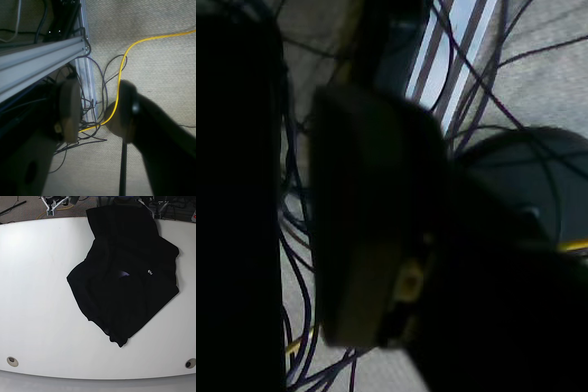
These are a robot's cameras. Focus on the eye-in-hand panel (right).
Ranking the surface at 393,15 and the surface at 559,214 by depth, the farther comes out as the surface at 559,214.
The photo places the surface at 349,0 at a depth of 649 mm.
From the surface at 549,124 to the surface at 586,165 it is 66 mm.
From the lens, the surface at 502,64 is about 728 mm away.
Along the camera's viewing axis, the surface at 586,165 is 801 mm out.
The surface at 502,64 and the surface at 349,0 sit about 190 mm from each other.
The camera sees the surface at 522,170 at a depth of 781 mm.
The surface at 549,124 appears at a camera distance of 783 mm.
